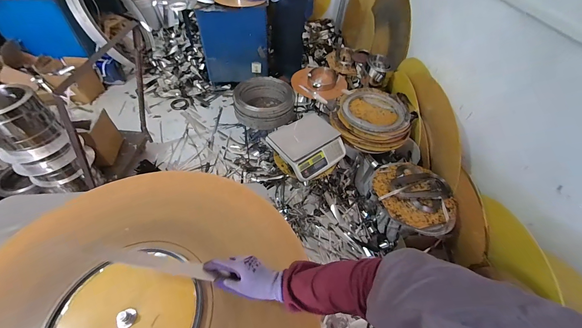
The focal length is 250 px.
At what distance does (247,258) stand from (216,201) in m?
0.29

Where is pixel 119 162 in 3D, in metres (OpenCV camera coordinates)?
(-1.104, -0.013, 1.608)

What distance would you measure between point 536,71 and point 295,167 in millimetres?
1035

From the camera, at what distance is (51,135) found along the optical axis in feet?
3.84

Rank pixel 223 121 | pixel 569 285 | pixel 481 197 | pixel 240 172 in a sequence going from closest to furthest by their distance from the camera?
pixel 569 285 < pixel 481 197 < pixel 240 172 < pixel 223 121

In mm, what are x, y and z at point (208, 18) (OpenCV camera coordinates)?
(-658, -1162, 2002)

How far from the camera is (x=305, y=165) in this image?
1269 mm

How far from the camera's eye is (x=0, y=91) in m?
1.06

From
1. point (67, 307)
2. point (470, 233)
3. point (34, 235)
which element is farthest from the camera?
point (470, 233)

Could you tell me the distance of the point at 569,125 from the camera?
88.1 centimetres

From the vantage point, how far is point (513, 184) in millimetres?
1117

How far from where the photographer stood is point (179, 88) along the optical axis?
2424 mm

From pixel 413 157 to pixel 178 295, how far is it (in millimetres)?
1464

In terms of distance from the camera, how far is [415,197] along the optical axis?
1210 mm

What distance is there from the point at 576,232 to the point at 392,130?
83.4 centimetres

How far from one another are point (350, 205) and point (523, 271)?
0.89 m

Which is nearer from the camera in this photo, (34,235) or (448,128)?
(34,235)

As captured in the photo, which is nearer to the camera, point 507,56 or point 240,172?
point 507,56

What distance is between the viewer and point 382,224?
4.901 ft

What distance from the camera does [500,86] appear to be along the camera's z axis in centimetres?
111.6

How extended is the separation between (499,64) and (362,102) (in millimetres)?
662

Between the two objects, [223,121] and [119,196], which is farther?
[223,121]

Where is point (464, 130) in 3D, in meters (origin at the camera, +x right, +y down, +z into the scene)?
(0.918, -0.176, 1.327)
